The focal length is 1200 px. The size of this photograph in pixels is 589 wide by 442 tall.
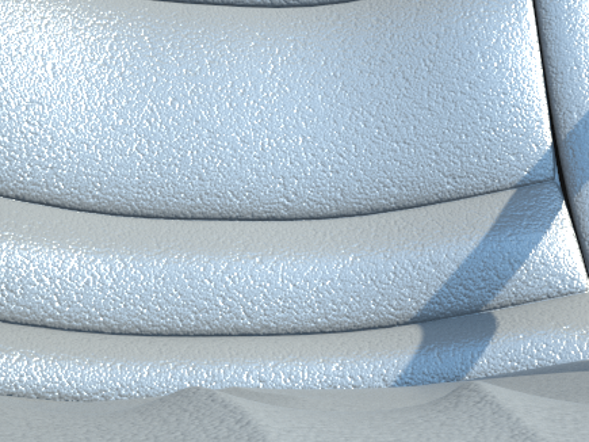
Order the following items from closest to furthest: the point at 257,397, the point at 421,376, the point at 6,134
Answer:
1. the point at 257,397
2. the point at 421,376
3. the point at 6,134

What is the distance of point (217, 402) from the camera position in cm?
44

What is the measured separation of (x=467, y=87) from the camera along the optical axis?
0.95 metres

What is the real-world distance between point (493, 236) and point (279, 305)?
6.7 inches

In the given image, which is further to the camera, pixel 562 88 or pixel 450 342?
pixel 562 88

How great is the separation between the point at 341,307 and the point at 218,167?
14cm

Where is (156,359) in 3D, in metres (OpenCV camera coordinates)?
(-0.09, 0.09, 0.80)

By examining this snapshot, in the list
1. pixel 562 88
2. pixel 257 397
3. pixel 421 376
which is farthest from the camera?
pixel 562 88

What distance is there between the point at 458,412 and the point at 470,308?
1.41 ft

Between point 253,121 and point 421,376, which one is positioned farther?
point 253,121

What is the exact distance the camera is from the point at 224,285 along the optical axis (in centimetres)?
86

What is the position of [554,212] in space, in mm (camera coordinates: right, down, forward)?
(200, -7, 911)

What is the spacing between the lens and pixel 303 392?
0.69 metres

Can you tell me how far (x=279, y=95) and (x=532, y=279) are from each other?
244 mm

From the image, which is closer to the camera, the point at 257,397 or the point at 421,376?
the point at 257,397

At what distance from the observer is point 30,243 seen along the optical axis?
33.1 inches

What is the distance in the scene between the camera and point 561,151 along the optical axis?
36.7 inches

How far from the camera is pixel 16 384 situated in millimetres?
767

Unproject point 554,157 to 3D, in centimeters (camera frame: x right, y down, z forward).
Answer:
(21, -5, 94)

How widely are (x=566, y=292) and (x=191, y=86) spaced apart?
0.33 metres

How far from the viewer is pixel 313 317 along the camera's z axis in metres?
0.87

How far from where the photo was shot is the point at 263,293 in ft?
2.84

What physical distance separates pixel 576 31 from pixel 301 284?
1.04 feet
